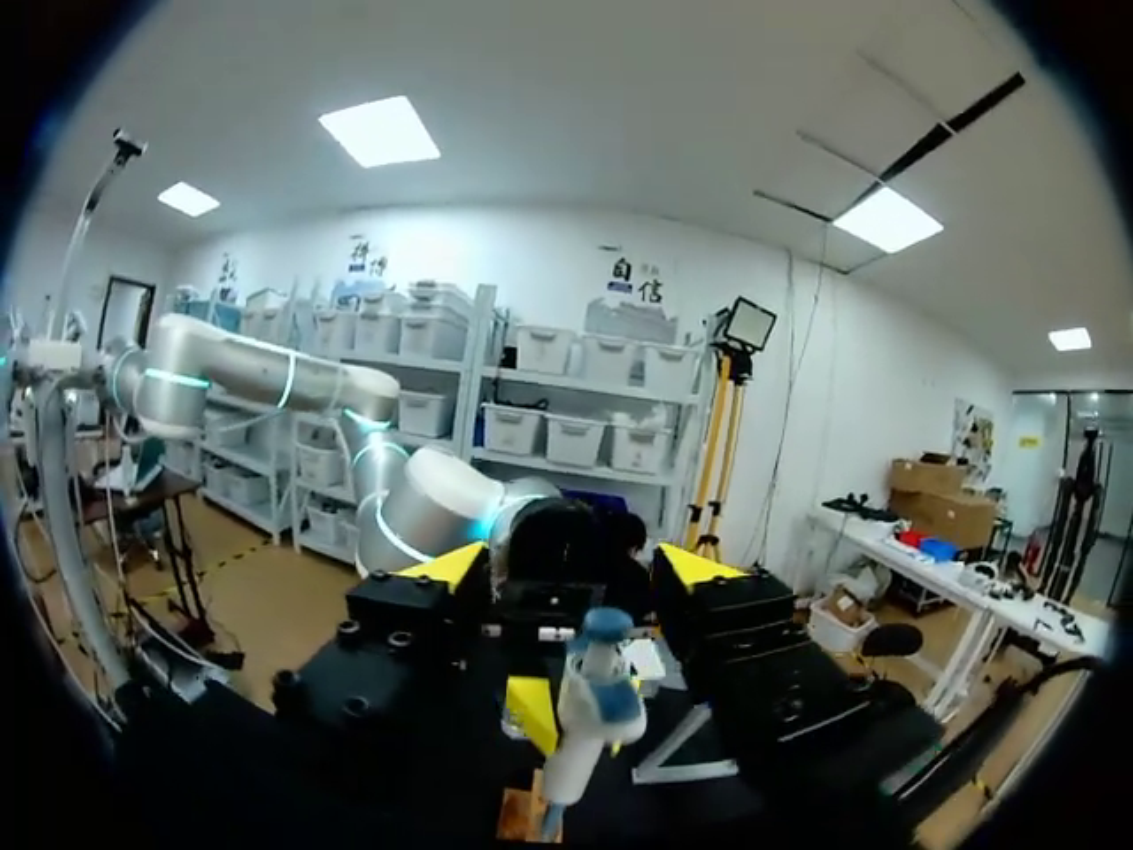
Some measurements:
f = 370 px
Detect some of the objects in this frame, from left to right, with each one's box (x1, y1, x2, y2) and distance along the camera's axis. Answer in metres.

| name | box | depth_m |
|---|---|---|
| white plastic storage bin | [296, 443, 345, 487] | 1.843 |
| white plastic storage bin | [306, 499, 342, 545] | 1.929 |
| white plastic storage bin | [315, 308, 358, 356] | 1.853 |
| white plastic storage bin | [354, 312, 402, 356] | 1.854 |
| white plastic storage bin | [398, 390, 455, 437] | 1.879 |
| white plastic storage bin | [400, 308, 467, 359] | 1.858 |
| white plastic storage bin | [483, 402, 543, 455] | 1.789 |
| yellow object | [505, 676, 558, 756] | 0.134 |
| white plastic storage bin | [517, 324, 575, 375] | 1.815 |
| white plastic storage bin | [545, 413, 607, 468] | 1.758 |
| white plastic storage bin | [582, 335, 637, 386] | 1.850 |
| white plastic storage bin | [611, 425, 671, 475] | 1.777 |
| white plastic storage bin | [643, 344, 698, 393] | 1.820 |
| yellow tripod | [683, 347, 752, 561] | 1.819 |
| white plastic storage bin | [807, 599, 876, 653] | 1.601 |

